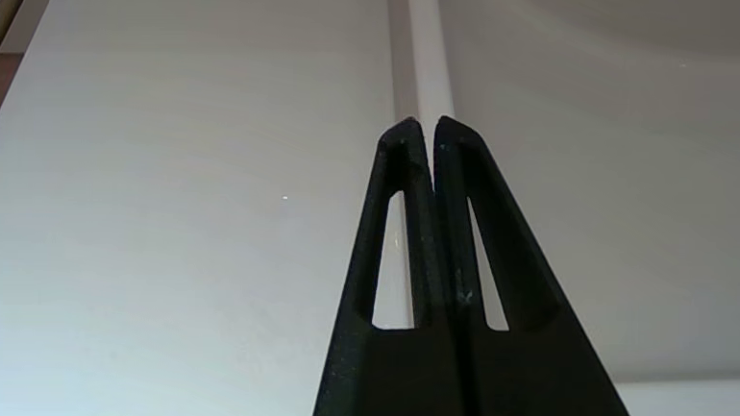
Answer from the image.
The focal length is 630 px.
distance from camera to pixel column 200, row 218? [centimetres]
30.7 centimetres.
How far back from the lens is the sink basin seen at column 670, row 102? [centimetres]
45.1 centimetres.
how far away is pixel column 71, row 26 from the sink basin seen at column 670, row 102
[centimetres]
41.6 centimetres.
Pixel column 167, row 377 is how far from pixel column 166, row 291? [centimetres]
4.0 centimetres.
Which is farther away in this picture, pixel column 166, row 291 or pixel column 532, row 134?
Pixel column 532, row 134.
